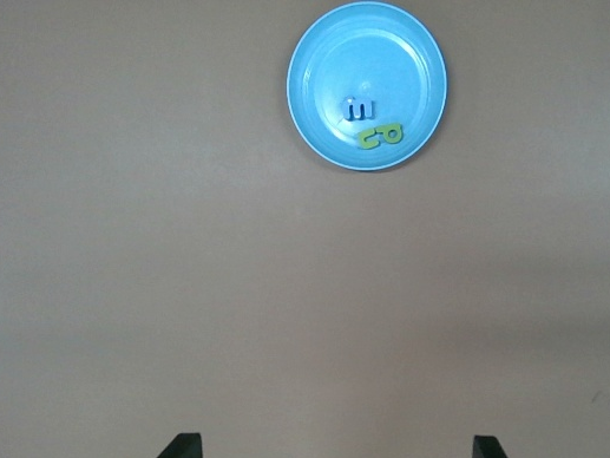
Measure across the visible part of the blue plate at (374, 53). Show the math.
Physical size ~ 20.1 cm
Opposite edges: (308, 144), (426, 27)
Apparent size = sqrt((426 - 308)**2 + (144 - 27)**2) = 166 px
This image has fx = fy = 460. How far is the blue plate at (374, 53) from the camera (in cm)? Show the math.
Distance from the camera = focal length * physical size / apparent size = 460 * 20.1 / 166 = 55.7 cm
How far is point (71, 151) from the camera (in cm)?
61.7
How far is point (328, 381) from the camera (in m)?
0.665
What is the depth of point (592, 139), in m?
0.590
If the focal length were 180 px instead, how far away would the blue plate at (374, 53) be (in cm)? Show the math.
Distance from the camera = focal length * physical size / apparent size = 180 * 20.1 / 166 = 21.8 cm
